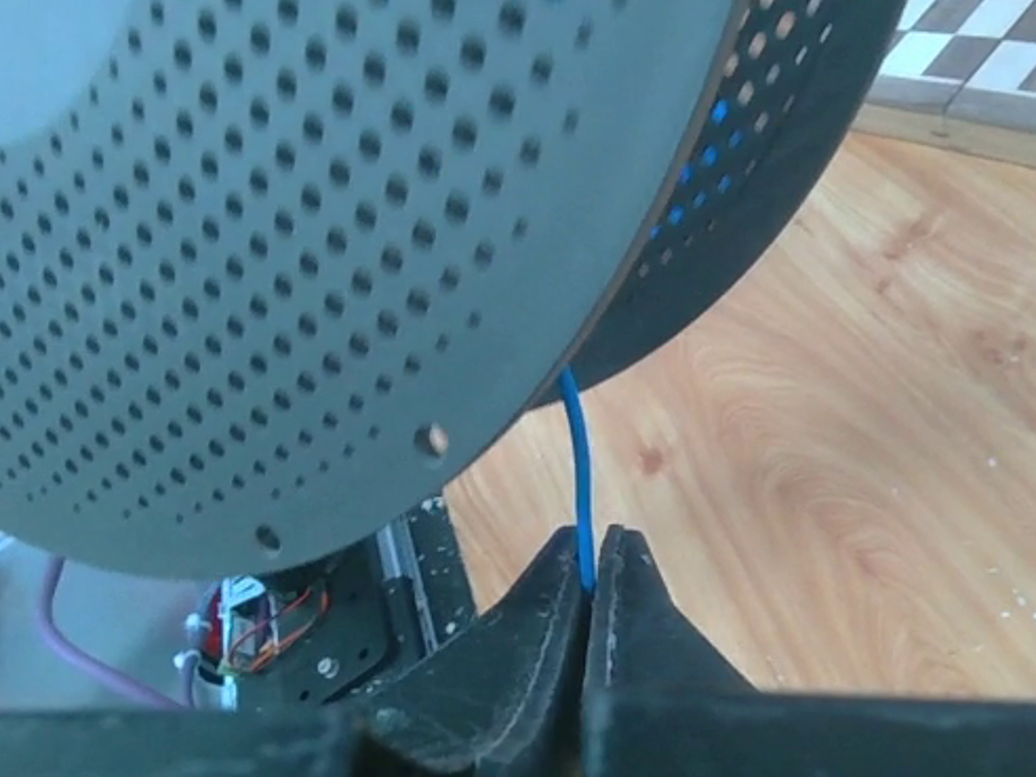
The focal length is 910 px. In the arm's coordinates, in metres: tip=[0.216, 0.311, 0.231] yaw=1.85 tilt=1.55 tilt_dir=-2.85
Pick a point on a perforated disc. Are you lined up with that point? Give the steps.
Perforated disc: at (203, 203)
Spot straight below the gripper: (588, 550)
Gap right in the picture ≈ 0.001 m
Gap up in the picture ≈ -0.002 m
Picture right, in the arm's axes = (cos(yaw), sin(yaw)) = (cos(1.85), sin(1.85)) = (-0.276, 0.961)
Picture up, in the arm's axes = (-sin(yaw), cos(yaw)) = (-0.961, -0.276)
Move = gap right × picture right + gap up × picture up = 0.001 × (-0.276, 0.961) + (-0.002) × (-0.961, -0.276) = (0.002, 0.002) m
New position = tip + move = (0.216, 0.311) + (0.002, 0.002) = (0.218, 0.313) m
Distance to move = √(0.002² + 0.002²) = 0.003 m
Lined up (within 0.02 m)? 0.003 < 0.02, so yes
